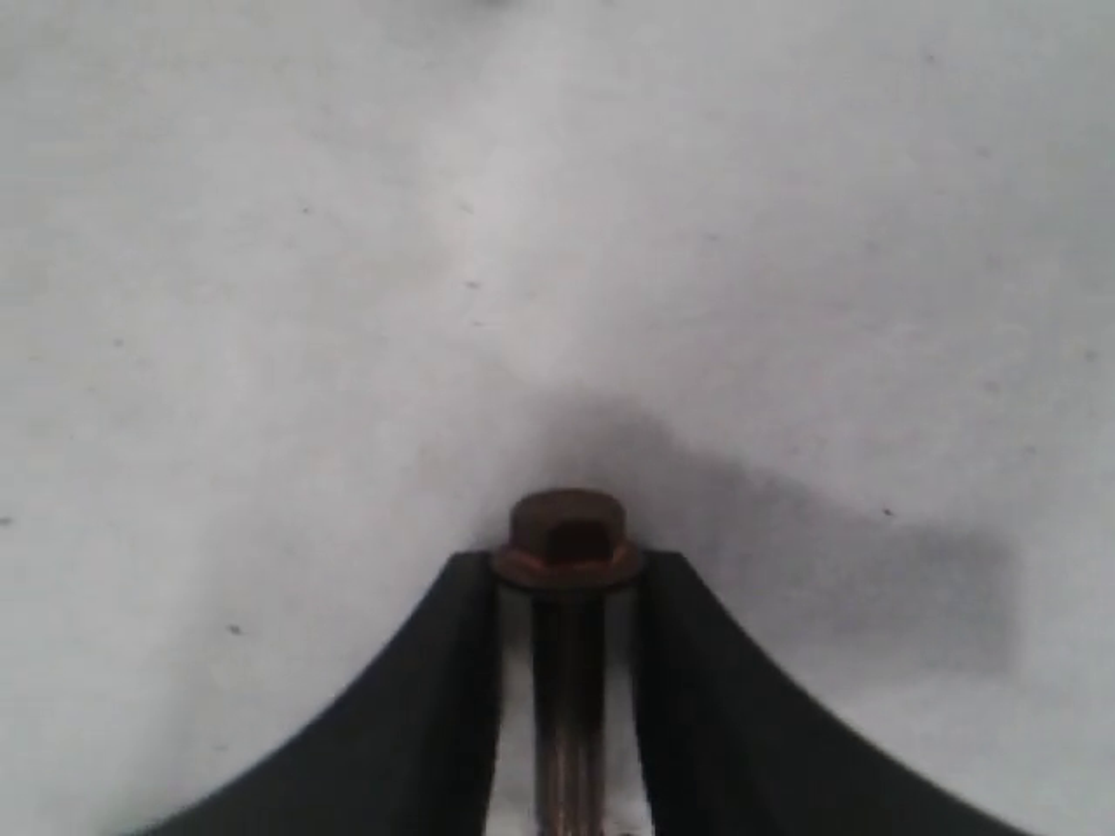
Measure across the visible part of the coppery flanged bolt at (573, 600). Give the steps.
Real size ≈ 3.7 cm
Edge pixels: (555, 492), (602, 765)
Apparent size = √((602 − 555)² + (765 − 492)²) = 277 px
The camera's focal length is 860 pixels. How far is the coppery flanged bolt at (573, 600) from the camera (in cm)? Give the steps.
Depth = focal length × real size / apparent size = 860 × 3.7 / 277 = 11.5 cm
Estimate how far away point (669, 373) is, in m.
0.128
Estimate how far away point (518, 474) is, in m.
0.129
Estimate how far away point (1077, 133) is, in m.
0.124
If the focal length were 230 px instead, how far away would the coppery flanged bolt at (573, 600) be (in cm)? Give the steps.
Depth = focal length × real size / apparent size = 230 × 3.7 / 277 = 3.1 cm
